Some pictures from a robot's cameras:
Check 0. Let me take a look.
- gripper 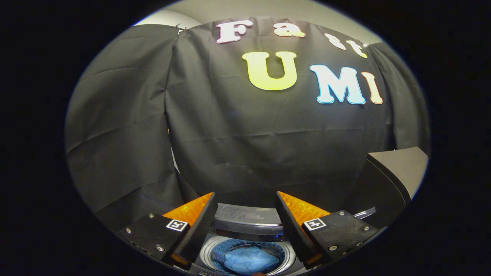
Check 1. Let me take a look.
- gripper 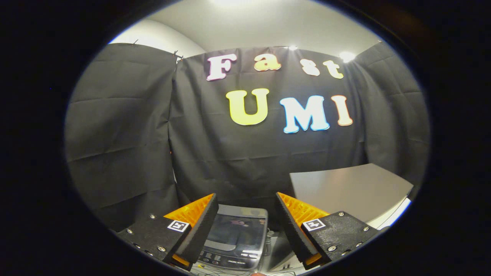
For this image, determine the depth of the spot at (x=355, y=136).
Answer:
Maybe 29.8 in.
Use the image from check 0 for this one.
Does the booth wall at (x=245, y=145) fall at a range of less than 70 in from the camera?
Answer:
Yes
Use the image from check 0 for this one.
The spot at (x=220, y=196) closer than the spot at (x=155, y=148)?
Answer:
No
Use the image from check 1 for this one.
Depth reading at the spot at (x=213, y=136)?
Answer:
About 35.8 in from the camera.
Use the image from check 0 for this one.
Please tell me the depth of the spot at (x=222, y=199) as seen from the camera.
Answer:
Approximately 29.9 in.
